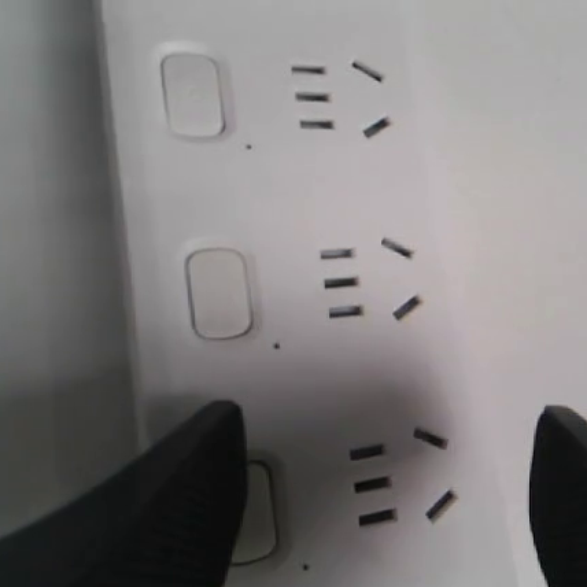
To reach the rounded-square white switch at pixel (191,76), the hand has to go left.
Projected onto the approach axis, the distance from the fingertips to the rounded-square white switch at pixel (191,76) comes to 4 cm.
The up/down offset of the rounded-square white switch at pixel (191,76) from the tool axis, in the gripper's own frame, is 7 cm up.
